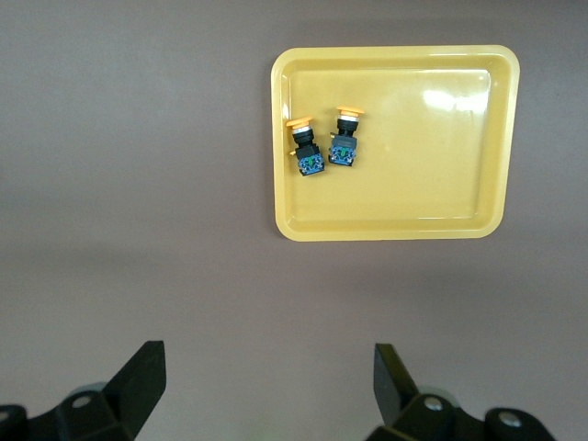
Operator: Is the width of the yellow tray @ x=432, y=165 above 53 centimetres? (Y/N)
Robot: N
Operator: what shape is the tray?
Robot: rectangle with rounded corners
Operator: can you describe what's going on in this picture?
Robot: a shiny tray sits on a plain grey surface with two small objects inside it, near its left side. each object has an orange top, a dark middle and a blue lower part. two black gripper fingers poke in from the bottom of the view.
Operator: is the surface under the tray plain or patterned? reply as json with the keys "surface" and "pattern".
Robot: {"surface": "grey surface", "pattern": "plain"}
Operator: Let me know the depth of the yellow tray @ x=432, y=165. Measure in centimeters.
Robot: approx. 53 centimetres
